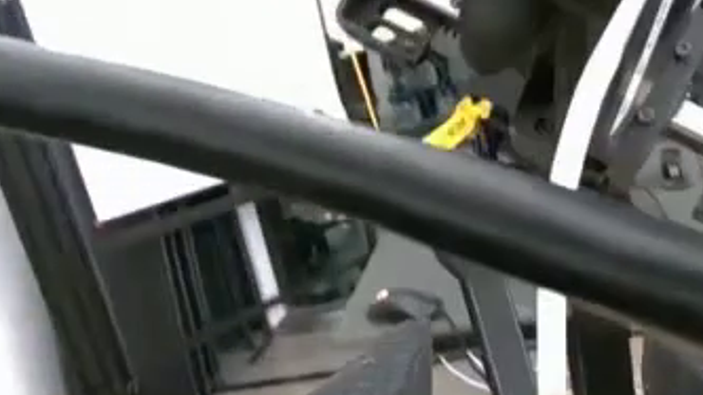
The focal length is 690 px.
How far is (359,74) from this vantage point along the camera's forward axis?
3.355m

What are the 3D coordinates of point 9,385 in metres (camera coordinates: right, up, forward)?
(-1.416, -0.798, 3.123)

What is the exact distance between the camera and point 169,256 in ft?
9.543

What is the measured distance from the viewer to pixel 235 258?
3.223 meters

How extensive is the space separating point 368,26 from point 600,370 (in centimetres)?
84.1

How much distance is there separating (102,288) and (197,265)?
7.934 ft

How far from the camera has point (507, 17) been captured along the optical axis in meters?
0.190

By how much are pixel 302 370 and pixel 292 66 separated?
1.346 m

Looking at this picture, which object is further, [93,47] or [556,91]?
[93,47]

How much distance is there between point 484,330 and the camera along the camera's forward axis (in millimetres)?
613

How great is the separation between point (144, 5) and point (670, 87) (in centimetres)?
274.7

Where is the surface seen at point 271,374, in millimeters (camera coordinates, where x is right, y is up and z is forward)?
(-341, -784, 3080)

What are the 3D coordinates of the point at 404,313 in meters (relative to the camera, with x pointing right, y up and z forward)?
(0.080, -0.172, 1.005)

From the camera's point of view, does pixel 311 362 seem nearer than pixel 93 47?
No

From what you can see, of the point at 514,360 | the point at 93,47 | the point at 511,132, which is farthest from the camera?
the point at 93,47

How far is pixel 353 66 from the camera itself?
3.349 metres

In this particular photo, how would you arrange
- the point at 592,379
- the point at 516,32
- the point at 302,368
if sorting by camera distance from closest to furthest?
the point at 516,32
the point at 592,379
the point at 302,368

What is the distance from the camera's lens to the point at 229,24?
2950 mm

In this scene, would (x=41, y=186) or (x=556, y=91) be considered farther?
(x=41, y=186)

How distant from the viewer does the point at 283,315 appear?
349.6cm

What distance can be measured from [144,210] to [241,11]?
2.991ft

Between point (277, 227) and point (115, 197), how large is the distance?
3.152 ft

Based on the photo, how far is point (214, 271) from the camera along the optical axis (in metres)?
3.101
